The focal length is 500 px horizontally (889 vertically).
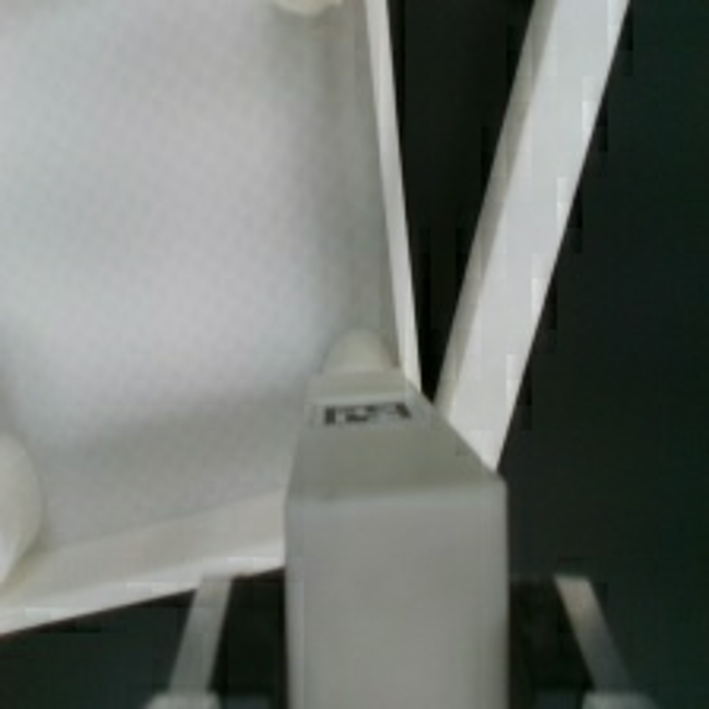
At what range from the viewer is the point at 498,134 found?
19.0 centimetres

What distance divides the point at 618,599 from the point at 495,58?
0.468 ft

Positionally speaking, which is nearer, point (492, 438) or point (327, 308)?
point (492, 438)

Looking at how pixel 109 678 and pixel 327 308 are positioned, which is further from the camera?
pixel 109 678

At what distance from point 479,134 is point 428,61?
0.081ft

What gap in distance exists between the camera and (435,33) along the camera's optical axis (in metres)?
0.19

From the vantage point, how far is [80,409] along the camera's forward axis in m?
0.22

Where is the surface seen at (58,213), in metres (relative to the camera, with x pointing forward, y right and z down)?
(0.205, -0.123, -0.031)

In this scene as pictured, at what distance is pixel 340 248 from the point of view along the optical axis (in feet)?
0.66

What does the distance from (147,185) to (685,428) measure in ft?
0.74

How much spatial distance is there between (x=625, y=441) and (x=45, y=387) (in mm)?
247

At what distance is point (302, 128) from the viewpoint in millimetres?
193

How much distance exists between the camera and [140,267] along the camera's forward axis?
8.17 inches

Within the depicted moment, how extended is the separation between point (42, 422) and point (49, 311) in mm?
30

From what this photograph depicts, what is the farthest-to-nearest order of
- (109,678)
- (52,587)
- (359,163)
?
(109,678) > (52,587) > (359,163)

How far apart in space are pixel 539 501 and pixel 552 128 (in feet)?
0.32

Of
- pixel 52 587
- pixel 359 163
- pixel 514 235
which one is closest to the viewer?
pixel 514 235

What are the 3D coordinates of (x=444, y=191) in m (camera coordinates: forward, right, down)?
(0.196, 0.033, -0.035)

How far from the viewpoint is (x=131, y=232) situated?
0.20 metres

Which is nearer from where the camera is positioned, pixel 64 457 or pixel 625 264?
pixel 625 264

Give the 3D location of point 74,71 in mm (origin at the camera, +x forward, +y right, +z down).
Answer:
(195, -111, -61)

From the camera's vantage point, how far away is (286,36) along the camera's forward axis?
0.615ft

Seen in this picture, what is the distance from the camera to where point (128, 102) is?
19.6 centimetres
